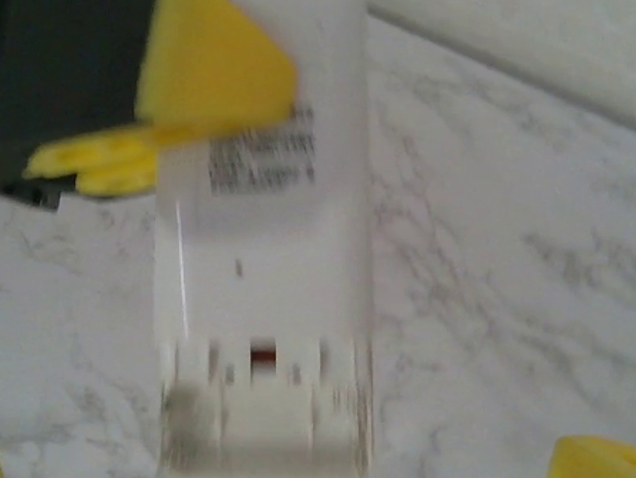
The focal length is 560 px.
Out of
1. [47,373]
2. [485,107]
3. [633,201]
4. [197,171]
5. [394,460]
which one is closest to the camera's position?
[197,171]

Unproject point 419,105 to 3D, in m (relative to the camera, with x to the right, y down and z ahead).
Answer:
(0.097, -0.129, 0.554)

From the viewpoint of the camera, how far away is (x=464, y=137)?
52.7 centimetres

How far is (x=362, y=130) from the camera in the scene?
0.455 feet

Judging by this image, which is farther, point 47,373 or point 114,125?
point 47,373

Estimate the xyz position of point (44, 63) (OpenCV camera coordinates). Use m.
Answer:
(-0.057, -0.036, 0.111)

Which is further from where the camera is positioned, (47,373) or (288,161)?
(47,373)

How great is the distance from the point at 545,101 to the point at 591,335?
25.0cm

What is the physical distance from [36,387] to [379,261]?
270mm

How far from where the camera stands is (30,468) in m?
0.35

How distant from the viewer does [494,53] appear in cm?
59.9

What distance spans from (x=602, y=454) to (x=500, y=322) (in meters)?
0.34

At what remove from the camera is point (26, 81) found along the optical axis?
111mm

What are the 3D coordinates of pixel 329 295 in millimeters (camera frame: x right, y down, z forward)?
(2, 13, 131)

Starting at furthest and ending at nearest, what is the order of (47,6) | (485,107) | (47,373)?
(485,107) > (47,373) > (47,6)

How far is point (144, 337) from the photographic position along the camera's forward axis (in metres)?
0.40

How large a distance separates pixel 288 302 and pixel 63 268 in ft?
1.22

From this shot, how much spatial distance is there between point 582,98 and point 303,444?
0.53 m

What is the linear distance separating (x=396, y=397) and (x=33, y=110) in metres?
0.32

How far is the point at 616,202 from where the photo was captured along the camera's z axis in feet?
1.57

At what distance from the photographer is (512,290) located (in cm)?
42.7

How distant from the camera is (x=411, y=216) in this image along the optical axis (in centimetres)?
47.1

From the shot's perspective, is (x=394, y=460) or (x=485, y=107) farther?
(x=485, y=107)
